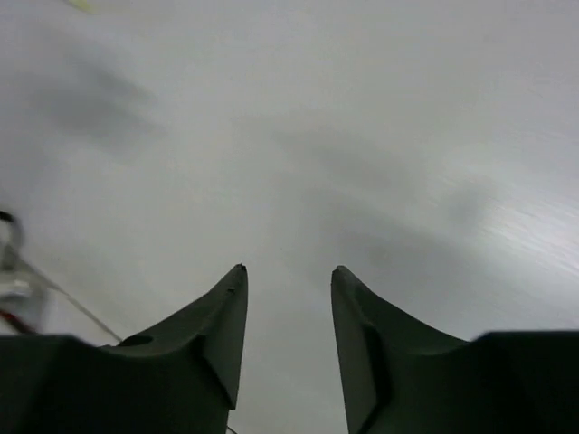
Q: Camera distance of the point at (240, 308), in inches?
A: roughly 4.8 inches
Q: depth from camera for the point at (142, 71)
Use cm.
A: roughly 45.5 centimetres
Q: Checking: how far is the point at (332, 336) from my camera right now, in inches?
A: roughly 14.3 inches
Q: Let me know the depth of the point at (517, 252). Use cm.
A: roughly 29.3 centimetres
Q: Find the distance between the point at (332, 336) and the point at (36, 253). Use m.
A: roughly 0.501 metres
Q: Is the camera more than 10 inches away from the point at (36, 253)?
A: yep
